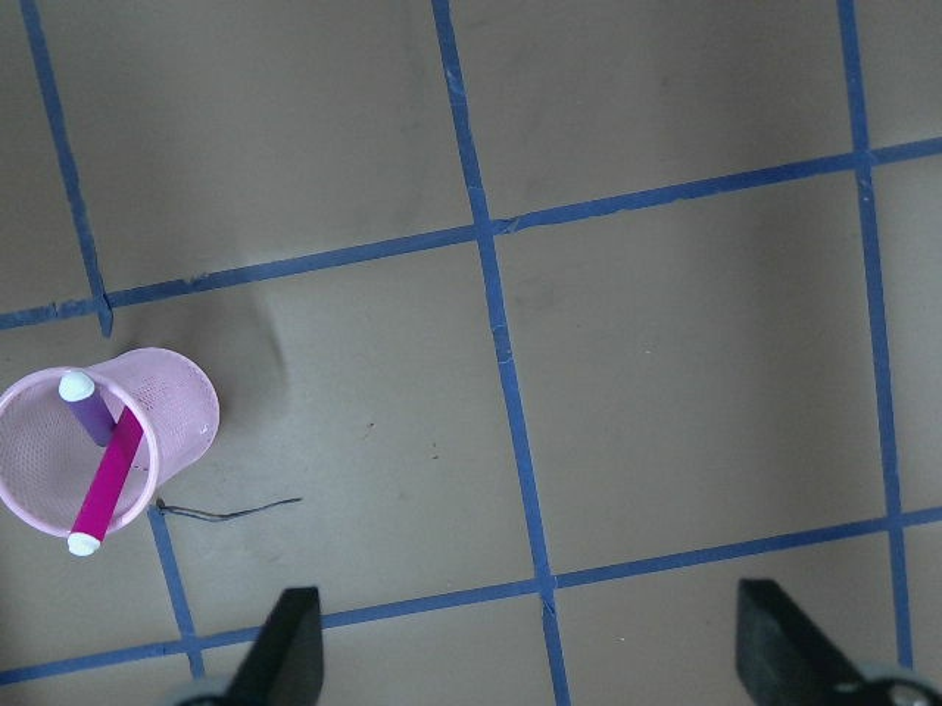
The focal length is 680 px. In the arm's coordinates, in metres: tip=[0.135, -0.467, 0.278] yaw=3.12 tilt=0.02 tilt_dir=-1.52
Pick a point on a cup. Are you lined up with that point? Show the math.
Cup: at (184, 421)
Spot straight below the gripper: (494, 403)
Error right in the image ≈ -0.181 m
Error up in the image ≈ 0.002 m
Image right, in the arm's axes = (cos(yaw), sin(yaw)) = (cos(3.12), sin(3.12)) = (-1.000, 0.022)
Image up, in the arm's axes = (-sin(yaw), cos(yaw)) = (-0.022, -1.000)
Move = error right * image right + error up * image up = -0.181 * (-1.000, 0.022) + 0.002 * (-0.022, -1.000) = (0.181, -0.006) m
New position = tip + move = (0.135, -0.467) + (0.181, -0.006) = (0.316, -0.473) m
Distance to move = sqrt(0.181^2 + (-0.006)^2) = 0.181 m
Lined up (within 0.02 m)? 0.181 >= 0.02, so no
